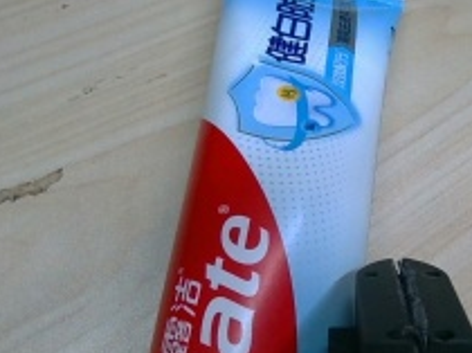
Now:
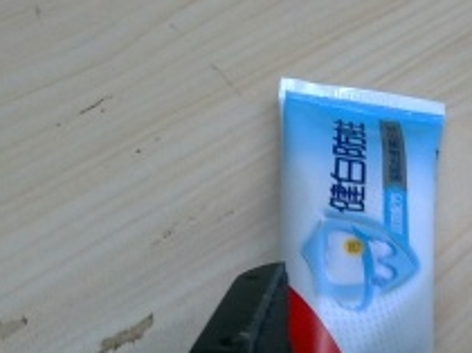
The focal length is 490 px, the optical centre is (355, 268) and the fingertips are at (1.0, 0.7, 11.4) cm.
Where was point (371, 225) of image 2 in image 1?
[311, 76]
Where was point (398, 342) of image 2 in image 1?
[328, 186]
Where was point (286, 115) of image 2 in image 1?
out of view
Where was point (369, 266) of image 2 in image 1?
[303, 112]
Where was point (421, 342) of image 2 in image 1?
[354, 191]
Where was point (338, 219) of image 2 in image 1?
[274, 66]
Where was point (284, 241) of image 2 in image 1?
[211, 83]
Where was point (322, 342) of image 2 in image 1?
[239, 175]
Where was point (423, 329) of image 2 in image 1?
[358, 180]
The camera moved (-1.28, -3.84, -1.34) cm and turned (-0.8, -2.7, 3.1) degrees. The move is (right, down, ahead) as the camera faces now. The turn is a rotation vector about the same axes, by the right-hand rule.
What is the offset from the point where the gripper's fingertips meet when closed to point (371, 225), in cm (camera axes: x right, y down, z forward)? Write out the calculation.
In image 1: (311, 76)
Lens distortion: small
Corrected for the turn = (311, 76) rotated by (0.8, 2.7, -3.1) degrees = (323, 71)
Disparity in y = 71 - 225 = -154 px
Pixels from centre = 71 - 268 = -197 px
Depth = (focal length * move down - pixels from centre * move ahead) / disparity = (490 * (-3.84) - (-197) * (-1.34)) / (-154) = (-1881.6 - 263.98) / (-154) = -2145.58 / (-154) = 13.9 cm
Right of the camera = (x - centre x) * depth / focal length = (371 - 355) * 13.9 / 490 = 0.5 cm
Down from the camera = (y - centre y) * depth / focal length = (225 - 268) * 13.9 / 490 = -1.2 cm
Offset = (right, down, depth) - fingertips = (0.5, -1.2, 13.9) - (1.0, 0.7, 11.4) = (-0.5, -1.9, 2.5) cm
Would the fingertips close on that exact spot? no
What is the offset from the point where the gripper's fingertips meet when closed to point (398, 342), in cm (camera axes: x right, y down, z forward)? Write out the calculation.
In image 1: (328, 186)
Lens distortion: small
Corrected for the turn = (328, 186) rotated by (0.8, 2.7, -3.1) degrees = (346, 180)
Disparity in y = 180 - 342 = -162 px
Pixels from centre = 180 - 268 = -88 px
Depth = (focal length * move down - pixels from centre * move ahead) / disparity = (490 * (-3.84) - (-88) * (-1.34)) / (-162) = (-1881.6 - 117.92) / (-162) = -1999.52 / (-162) = 12.3 cm
Right of the camera = (x - centre x) * depth / focal length = (398 - 355) * 12.3 / 490 = 1.1 cm
Down from the camera = (y - centre y) * depth / focal length = (342 - 268) * 12.3 / 490 = 1.9 cm
Offset = (right, down, depth) - fingertips = (1.1, 1.9, 12.3) - (1.0, 0.7, 11.4) = (0.1, 1.2, 0.9) cm
Would the fingertips close on that exact spot? maybe
